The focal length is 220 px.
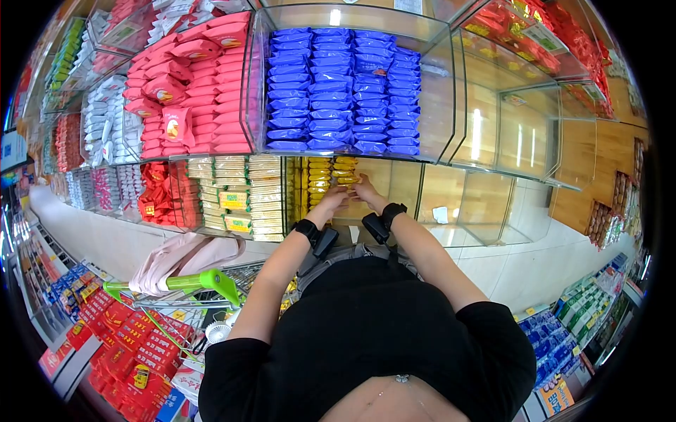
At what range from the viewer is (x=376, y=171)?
0.67 metres

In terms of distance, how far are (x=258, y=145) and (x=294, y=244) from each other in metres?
0.20

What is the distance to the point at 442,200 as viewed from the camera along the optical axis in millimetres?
691

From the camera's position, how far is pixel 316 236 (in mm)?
461

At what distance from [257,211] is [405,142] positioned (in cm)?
37.3

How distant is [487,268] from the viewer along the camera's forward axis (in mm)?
1297

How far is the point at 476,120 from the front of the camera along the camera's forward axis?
240.1cm

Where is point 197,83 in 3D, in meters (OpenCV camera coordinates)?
(-0.231, -0.209, 0.294)

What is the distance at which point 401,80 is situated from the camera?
1.181ft

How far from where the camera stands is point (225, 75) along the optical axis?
11.32 inches

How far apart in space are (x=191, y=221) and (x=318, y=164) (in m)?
0.44

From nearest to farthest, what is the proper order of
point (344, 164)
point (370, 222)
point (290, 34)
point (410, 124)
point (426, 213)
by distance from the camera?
point (290, 34)
point (410, 124)
point (370, 222)
point (344, 164)
point (426, 213)

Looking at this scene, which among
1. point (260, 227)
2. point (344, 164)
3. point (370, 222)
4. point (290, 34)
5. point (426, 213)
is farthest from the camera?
point (426, 213)

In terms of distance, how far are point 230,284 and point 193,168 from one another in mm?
332

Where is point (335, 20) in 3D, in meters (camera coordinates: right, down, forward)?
(0.120, -2.498, 2.217)

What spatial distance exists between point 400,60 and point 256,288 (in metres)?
0.50

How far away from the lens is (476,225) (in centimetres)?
69.5

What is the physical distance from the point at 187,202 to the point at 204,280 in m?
0.36

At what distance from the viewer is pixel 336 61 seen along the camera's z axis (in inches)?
12.07

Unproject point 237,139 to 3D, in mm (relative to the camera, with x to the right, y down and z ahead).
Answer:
(-151, -103, 331)

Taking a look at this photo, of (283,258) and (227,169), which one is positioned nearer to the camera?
(283,258)

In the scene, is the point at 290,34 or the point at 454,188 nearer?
the point at 290,34

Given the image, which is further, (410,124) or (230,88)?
(410,124)
